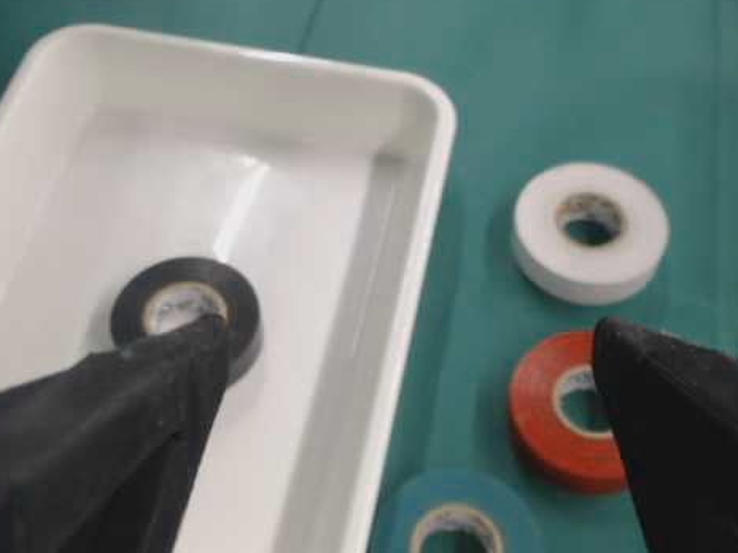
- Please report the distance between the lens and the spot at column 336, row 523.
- 398 millimeters
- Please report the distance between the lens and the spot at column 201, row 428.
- 151 millimeters
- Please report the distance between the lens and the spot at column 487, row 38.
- 591 millimeters
